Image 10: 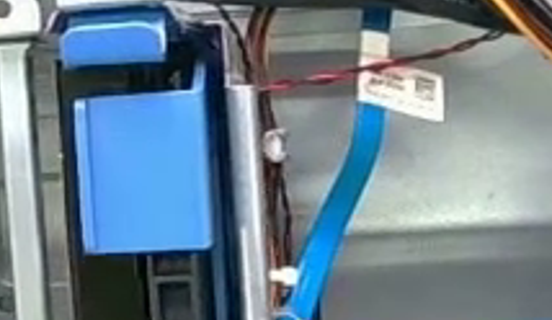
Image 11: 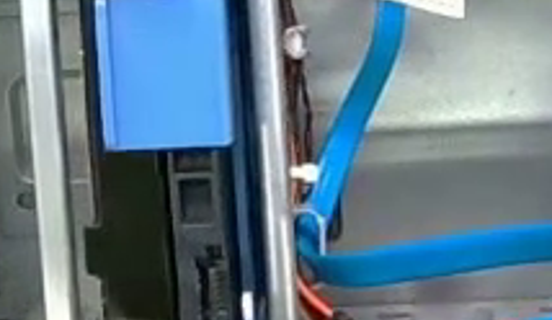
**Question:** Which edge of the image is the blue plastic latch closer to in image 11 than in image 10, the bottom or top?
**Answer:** Top

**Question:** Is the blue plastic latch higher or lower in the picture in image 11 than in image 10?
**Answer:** Higher

